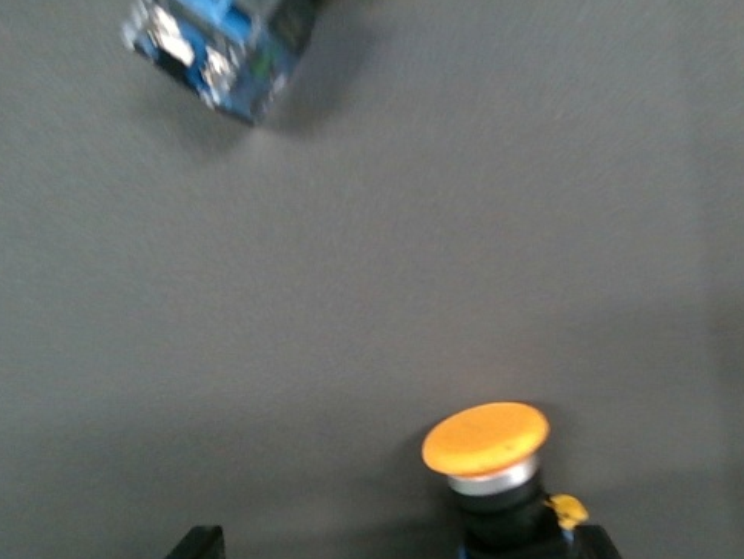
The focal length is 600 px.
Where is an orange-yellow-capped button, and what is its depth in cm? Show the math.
Pixel: (480, 441)
Edge pixels: (424, 460), (545, 419)
Size in the image = √((545 - 424)² + (460 - 419)²) = 128 px
Actual size ≈ 4.0 cm
Depth = focal length · actual size / size in the image = 600 · 4.0 / 128 = 18.8 cm
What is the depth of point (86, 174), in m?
0.183
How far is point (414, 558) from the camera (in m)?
0.209
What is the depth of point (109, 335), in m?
0.193
